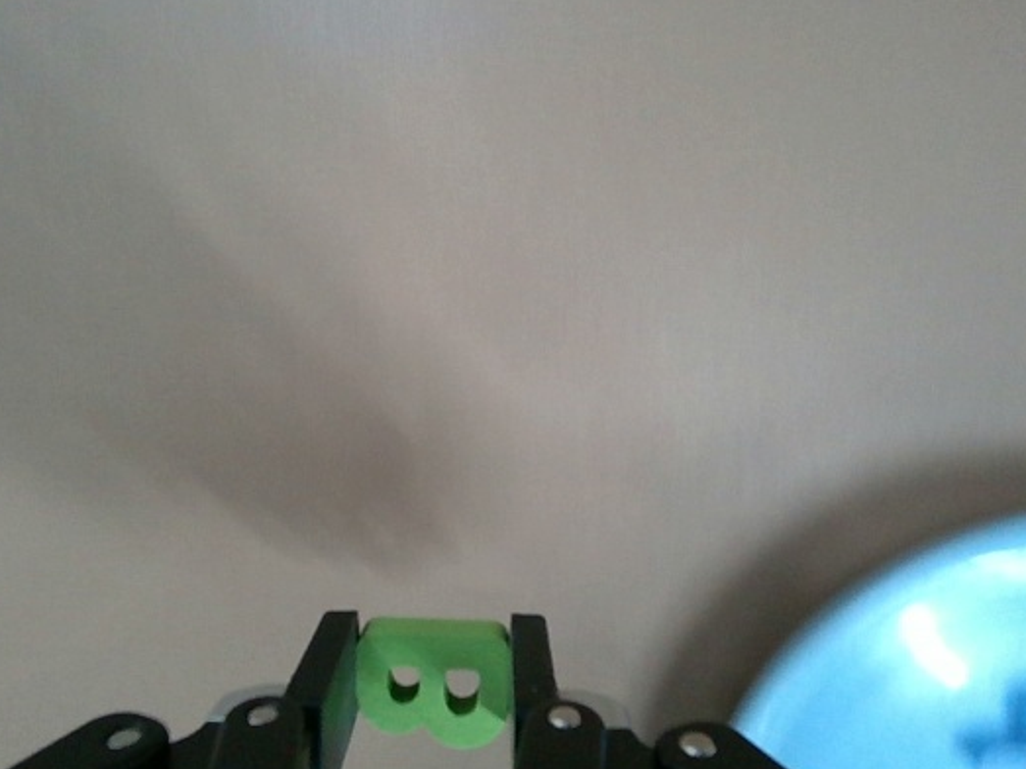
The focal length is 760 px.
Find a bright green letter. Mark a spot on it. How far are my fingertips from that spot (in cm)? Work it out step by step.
Where the fingertips would meet: at (433, 680), depth ≈ 16.4 cm
Bright green letter: at (430, 687), depth ≈ 14.5 cm
Forward = object depth − fingertip depth = 14.5 − 16.4 = -1.9 cm
Right of the fingertips ≈ 0.1 cm
Down from the fingertips ≈ -0.6 cm
Straight-line distance = √(forward² + right² + down²) = √((-1.9)² + 0.1² + (-0.6)²) = 2.0 cm
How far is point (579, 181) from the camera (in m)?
0.19
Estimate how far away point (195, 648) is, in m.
0.21
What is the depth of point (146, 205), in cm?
18.6
